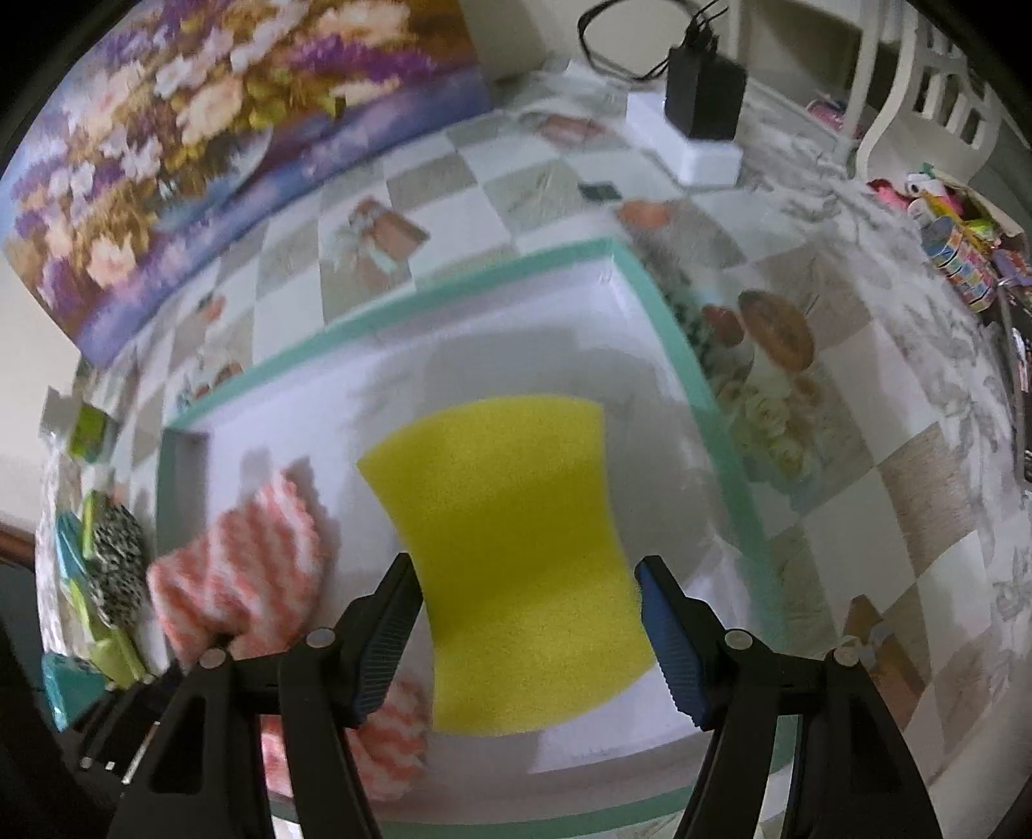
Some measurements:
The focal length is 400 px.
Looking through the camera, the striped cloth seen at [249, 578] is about 14 centimetres away.
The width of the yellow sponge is 5 centimetres.
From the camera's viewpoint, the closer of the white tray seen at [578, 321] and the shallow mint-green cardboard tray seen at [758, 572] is the shallow mint-green cardboard tray.
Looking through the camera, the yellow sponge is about 10 centimetres away.
